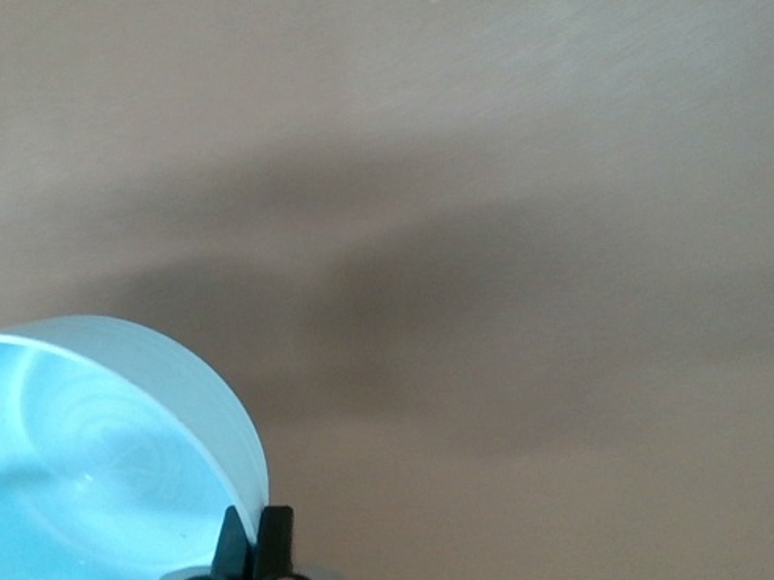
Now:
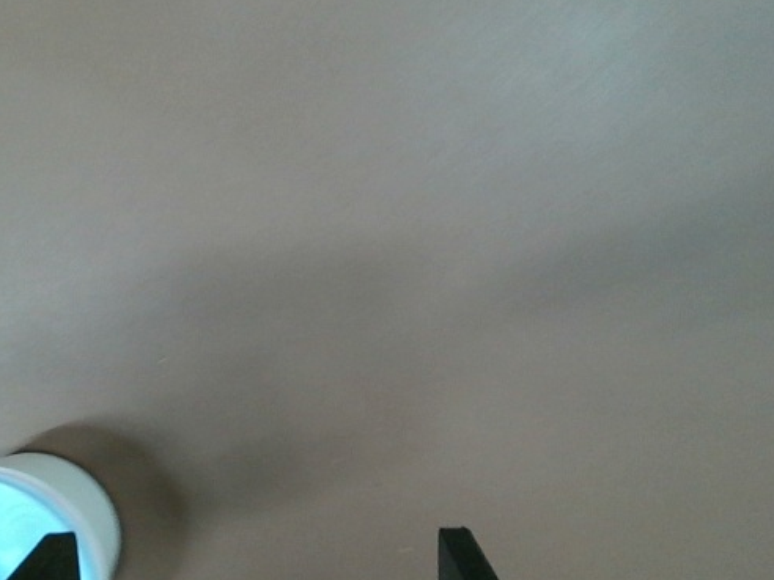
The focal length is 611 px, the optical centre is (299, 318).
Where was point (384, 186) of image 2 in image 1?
[62, 213]
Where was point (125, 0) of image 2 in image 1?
out of view
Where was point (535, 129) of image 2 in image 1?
[195, 191]
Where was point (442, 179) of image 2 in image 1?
[112, 219]
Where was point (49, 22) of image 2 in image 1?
out of view
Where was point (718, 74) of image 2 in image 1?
[362, 176]
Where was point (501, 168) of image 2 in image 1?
[163, 221]
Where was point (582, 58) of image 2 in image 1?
[242, 132]
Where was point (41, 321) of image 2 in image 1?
out of view
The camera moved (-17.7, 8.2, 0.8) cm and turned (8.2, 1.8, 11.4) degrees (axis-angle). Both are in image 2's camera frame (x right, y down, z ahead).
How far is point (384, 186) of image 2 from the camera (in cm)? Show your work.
Same point in image 1: (62, 213)
Lens distortion: small
With the camera's turn undone = (62, 213) rotated by (-8.2, -1.8, -11.4) degrees = (34, 351)
Shift in x = 34 − 384 = -350 px
Pixels from centre = 34 − 299 = -265 px
Depth = (focal length × move right − pixels from centre × move ahead) / shift = (611 × (-17.7) − (-265) × 0.8) / (-350) = (-10814.7 − (-212)) / (-350) = -10602.7 / (-350) = 30.3 cm
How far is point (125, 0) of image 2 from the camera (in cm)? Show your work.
Same point in image 1: out of view, so can't triangulate
Estimated depth ≈ 30.3 cm
